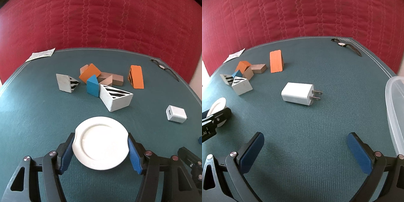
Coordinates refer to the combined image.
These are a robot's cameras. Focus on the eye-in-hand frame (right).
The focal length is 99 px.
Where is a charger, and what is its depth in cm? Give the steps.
Position in the image: (297, 94)
Edge pixels: (299, 104), (303, 83)
Apparent size = sqrt((303 - 299)**2 + (104 - 83)**2) = 21 px
True size ~ 3.0 cm
Depth = focal length * true size / apparent size = 99 * 3.0 / 21 = 14.1 cm
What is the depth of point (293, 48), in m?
0.32
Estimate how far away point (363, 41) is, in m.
0.42
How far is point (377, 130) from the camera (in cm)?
10.9
